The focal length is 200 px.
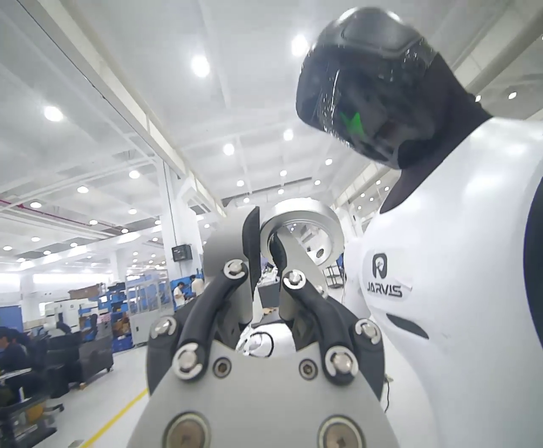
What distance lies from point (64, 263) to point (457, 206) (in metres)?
9.437

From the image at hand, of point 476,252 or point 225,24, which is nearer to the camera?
point 476,252

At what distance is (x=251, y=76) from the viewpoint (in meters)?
3.951

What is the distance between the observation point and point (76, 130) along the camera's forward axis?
12.645ft

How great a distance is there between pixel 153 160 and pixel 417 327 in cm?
585.4

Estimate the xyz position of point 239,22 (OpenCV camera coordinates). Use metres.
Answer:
(-0.410, -3.317, 3.091)

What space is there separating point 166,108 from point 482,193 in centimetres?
523.0

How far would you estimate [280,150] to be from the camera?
6.126 m

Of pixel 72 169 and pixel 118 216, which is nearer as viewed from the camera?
pixel 72 169

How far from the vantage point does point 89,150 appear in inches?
170.65

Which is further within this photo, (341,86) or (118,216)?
(118,216)

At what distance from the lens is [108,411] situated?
7.262 feet

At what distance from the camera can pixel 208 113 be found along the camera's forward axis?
4479 mm

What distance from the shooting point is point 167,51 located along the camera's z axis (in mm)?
3261

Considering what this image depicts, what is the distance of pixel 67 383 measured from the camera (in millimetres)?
2920

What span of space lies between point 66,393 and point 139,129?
15.623 feet

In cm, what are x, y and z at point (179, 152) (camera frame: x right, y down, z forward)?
(-225.0, -196.0, 530.7)
